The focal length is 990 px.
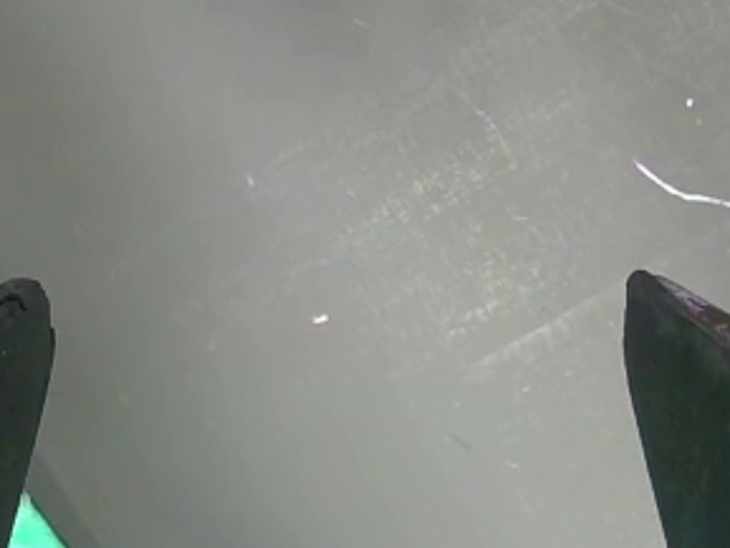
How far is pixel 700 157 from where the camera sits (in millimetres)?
305

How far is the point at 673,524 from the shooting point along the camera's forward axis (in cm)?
13.3

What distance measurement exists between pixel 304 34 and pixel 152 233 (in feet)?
0.25

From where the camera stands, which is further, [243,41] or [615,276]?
[615,276]

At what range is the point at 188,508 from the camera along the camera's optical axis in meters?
0.33

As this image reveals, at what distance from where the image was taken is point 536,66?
292 millimetres

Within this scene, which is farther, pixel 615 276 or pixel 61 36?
pixel 615 276

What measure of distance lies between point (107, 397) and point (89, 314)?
0.093 feet

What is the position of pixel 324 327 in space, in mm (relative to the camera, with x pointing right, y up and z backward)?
(-13, -16, -313)

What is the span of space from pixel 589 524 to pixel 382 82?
6.56 inches

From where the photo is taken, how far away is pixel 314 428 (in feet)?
1.07

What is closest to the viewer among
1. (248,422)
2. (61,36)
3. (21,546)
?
(61,36)

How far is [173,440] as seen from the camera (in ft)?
1.06

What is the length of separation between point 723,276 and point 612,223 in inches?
1.62

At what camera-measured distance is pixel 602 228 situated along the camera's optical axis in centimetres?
31.0

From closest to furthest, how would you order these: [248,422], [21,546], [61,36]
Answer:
[61,36]
[21,546]
[248,422]

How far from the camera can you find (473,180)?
0.30 m

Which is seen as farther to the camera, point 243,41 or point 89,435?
point 89,435

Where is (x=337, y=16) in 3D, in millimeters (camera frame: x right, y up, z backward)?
(-8, 75, -282)

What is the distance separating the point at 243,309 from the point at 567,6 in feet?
0.44

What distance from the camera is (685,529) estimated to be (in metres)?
0.13

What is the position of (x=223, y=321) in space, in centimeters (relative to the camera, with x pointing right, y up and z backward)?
(-4.4, -1.4, -31.0)

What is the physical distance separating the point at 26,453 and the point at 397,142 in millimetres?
178
